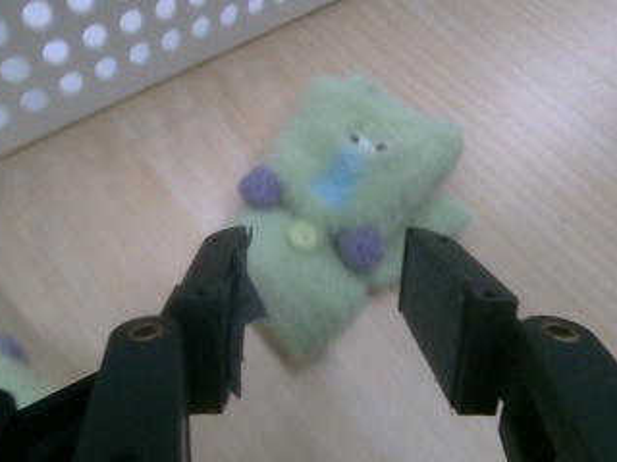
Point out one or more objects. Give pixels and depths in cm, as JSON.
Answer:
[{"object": "white perforated basket", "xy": [72, 58], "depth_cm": 15.0}]

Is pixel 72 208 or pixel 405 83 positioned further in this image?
pixel 405 83

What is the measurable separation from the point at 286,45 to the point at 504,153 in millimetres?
120

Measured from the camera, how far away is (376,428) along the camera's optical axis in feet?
0.472

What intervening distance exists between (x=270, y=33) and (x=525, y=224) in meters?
0.155

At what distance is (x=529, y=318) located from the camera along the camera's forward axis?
0.071m

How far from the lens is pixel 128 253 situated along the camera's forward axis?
0.515 feet

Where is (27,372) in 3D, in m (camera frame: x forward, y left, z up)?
(0.134, 0.094, -0.047)

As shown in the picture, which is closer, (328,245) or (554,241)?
(328,245)

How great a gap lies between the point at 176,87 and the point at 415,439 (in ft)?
0.580

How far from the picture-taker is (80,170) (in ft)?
0.553

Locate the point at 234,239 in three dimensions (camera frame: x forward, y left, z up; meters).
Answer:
(0.094, 0.017, -0.002)

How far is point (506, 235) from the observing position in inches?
7.25

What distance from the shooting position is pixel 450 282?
0.079 metres

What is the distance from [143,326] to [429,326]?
0.180 ft

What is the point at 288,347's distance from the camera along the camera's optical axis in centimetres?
14.6

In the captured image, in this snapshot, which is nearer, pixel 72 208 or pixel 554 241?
pixel 72 208

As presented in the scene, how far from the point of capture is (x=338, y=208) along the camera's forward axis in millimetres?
155
